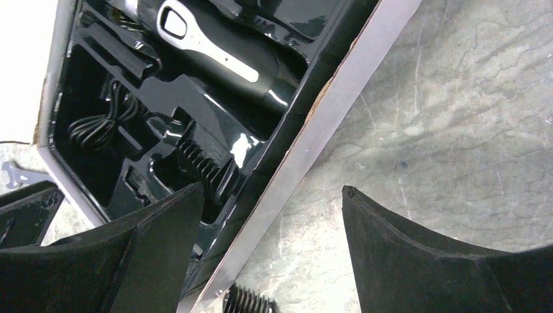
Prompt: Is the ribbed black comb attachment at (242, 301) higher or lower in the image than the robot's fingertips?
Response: lower

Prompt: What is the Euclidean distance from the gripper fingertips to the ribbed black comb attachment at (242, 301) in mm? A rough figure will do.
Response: around 135 millimeters

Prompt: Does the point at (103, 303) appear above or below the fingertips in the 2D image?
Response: below

